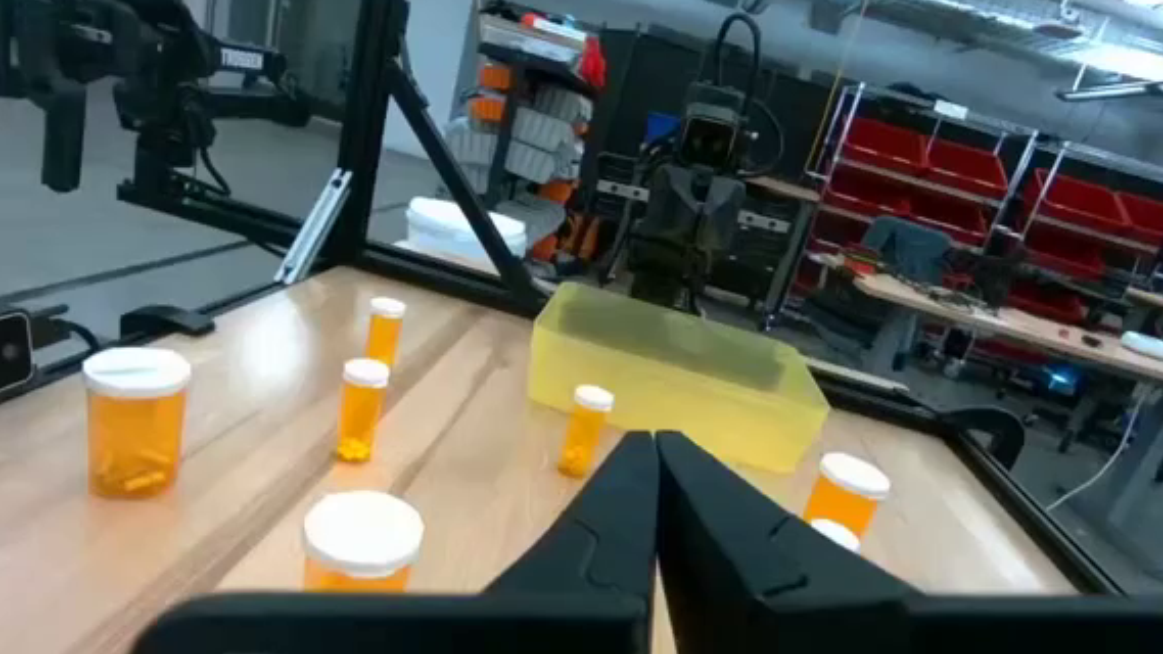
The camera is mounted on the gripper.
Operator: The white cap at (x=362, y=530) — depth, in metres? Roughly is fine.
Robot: 0.26 metres
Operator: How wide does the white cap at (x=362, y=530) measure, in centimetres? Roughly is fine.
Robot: 4 centimetres
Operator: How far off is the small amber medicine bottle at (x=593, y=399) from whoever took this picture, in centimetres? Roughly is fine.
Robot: 45 centimetres
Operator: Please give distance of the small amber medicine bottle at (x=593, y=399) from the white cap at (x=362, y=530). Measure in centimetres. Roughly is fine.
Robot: 21 centimetres
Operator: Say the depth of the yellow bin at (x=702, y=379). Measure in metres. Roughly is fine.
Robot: 0.53 metres
